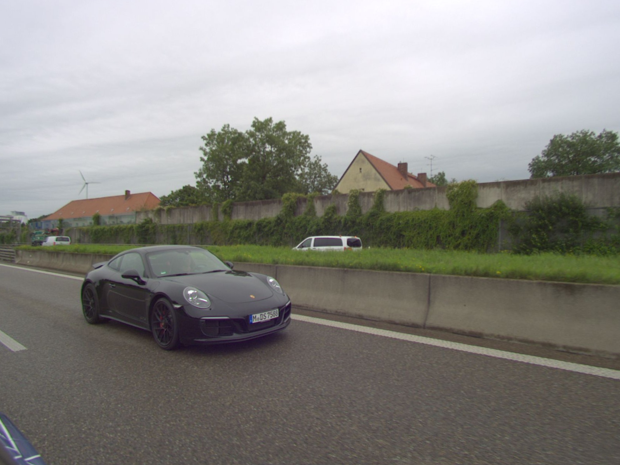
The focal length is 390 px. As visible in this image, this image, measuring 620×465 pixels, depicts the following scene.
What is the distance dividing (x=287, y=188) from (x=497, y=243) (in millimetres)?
28259

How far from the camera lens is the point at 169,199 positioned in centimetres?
6887

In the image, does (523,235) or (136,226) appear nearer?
(523,235)

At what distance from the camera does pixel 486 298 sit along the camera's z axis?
218 inches

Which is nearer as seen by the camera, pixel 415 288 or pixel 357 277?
pixel 415 288

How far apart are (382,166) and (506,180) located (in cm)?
1974

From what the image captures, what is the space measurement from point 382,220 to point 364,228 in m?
2.04

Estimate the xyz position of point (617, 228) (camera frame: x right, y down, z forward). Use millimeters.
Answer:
(19560, -253, 24714)

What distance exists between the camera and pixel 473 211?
29.8m

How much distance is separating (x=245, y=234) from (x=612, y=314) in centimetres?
4100

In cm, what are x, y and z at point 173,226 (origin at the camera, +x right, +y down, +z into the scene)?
(-1862, -85, 5289)

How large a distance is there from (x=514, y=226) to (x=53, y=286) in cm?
2828

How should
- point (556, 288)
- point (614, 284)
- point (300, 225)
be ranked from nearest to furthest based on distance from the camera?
1. point (614, 284)
2. point (556, 288)
3. point (300, 225)

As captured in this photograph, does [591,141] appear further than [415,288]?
Yes

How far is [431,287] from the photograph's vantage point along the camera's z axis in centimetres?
609

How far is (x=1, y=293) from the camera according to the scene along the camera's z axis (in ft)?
34.9

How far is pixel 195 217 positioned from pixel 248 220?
9859 millimetres

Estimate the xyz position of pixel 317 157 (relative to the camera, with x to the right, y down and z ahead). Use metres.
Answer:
(1.34, -12.83, 68.52)

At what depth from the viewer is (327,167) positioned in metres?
70.3

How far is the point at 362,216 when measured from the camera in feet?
117

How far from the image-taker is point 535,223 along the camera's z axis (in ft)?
89.2

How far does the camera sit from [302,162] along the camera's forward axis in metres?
47.0

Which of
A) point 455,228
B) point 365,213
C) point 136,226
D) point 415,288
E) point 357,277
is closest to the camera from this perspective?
point 415,288
